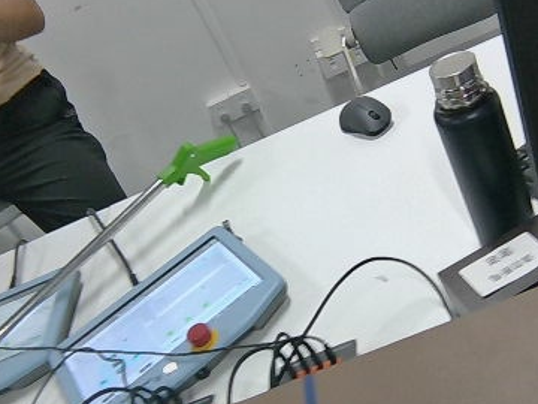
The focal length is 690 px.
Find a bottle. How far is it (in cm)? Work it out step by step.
Position in the image: (471, 123)
Edge pixels: (448, 157), (509, 136)
Size in pixels = sqrt((509 - 448)^2 + (157 - 136)^2) = 65 px
Real size: about 6.4 cm
Distance from the camera = focal length * real size / size in pixels = 690 * 6.4 / 65 = 67.9 cm
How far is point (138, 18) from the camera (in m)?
2.278
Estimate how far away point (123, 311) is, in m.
0.942
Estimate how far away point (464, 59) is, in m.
0.677
